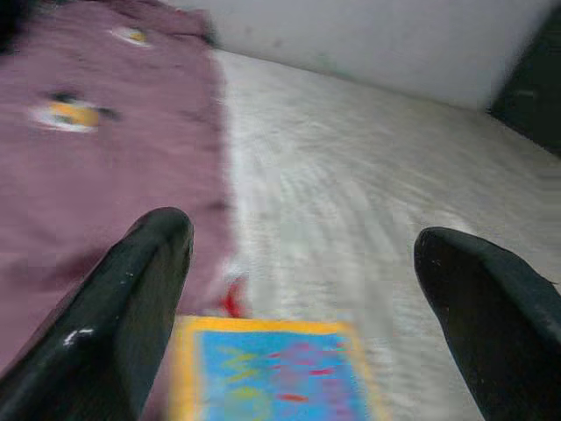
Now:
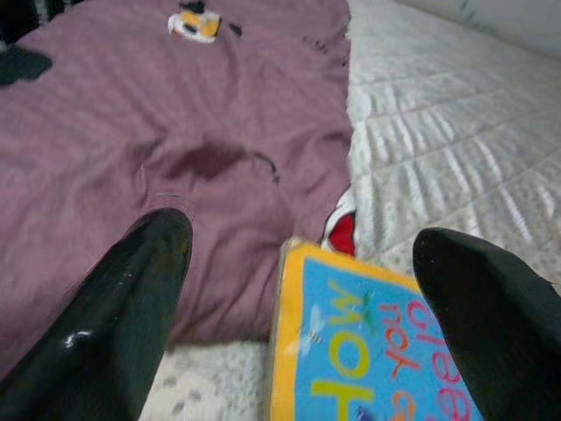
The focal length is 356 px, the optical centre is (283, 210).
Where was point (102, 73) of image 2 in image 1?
out of view
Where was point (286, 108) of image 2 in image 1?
[168, 187]
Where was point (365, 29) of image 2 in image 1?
[239, 91]
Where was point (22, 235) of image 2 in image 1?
out of view
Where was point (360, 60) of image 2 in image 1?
[237, 123]
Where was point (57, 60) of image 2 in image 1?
out of view
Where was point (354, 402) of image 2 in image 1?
out of view
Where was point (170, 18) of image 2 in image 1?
[42, 113]
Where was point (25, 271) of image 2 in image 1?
out of view
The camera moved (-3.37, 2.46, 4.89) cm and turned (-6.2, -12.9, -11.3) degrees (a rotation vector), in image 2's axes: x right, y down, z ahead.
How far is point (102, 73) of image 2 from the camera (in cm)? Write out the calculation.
Same point in image 1: out of view, so can't triangulate
Depth by eye ≈ 39.6 cm
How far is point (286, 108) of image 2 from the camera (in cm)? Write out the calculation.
Same point in image 1: (168, 187)
Lens distortion: small
Corrected for the turn = (168, 187) rotated by (6.2, 12.9, 11.3) degrees = (261, 136)
Shift in y = 136 - 108 = 28 px
Pixels from centre = 136 - 210 = -74 px
Depth = (focal length × move down - pixels from centre × move ahead) / shift = (356 × 2.46 - (-74) × 4.89) / 28 = (875.76 - (-361.86)) / 28 = 1237.62 / 28 = 44.2 cm
